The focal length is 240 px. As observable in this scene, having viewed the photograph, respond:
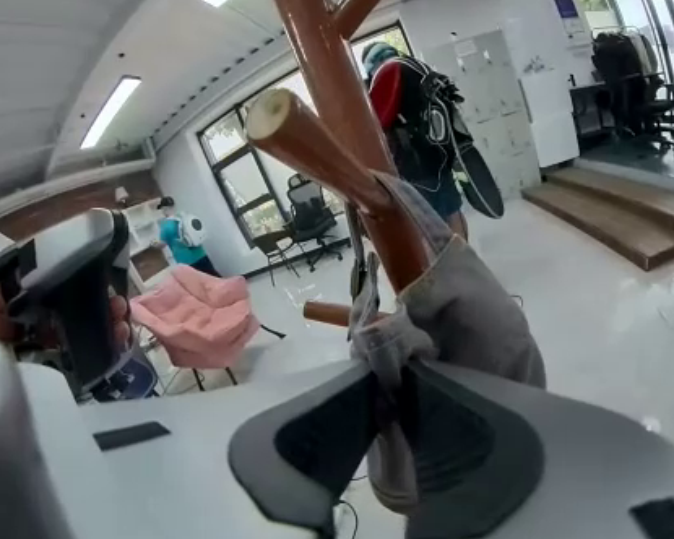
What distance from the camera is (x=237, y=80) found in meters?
2.747

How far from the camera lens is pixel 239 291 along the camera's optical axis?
1.803 metres

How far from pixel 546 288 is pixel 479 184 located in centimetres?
71.1

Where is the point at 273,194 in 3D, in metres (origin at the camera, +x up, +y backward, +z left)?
(1.134, -3.721, 1.003)

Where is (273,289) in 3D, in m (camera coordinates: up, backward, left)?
(-0.254, -3.113, 0.784)

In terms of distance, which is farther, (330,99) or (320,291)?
(320,291)

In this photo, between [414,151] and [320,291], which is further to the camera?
[320,291]

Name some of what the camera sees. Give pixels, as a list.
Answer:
- grey cloth (473, 307)

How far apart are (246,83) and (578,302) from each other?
4.172 metres

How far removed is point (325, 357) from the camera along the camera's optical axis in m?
1.592

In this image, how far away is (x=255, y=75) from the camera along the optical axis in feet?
8.964

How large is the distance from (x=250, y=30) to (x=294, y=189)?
6.619 feet

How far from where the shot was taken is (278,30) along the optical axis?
219.1cm

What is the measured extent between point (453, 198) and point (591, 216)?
43.13 inches

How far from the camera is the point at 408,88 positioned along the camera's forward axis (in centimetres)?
97.6

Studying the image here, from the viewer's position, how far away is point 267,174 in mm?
3608

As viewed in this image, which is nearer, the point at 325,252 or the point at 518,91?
the point at 518,91

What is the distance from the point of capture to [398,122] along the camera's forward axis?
43.19 inches
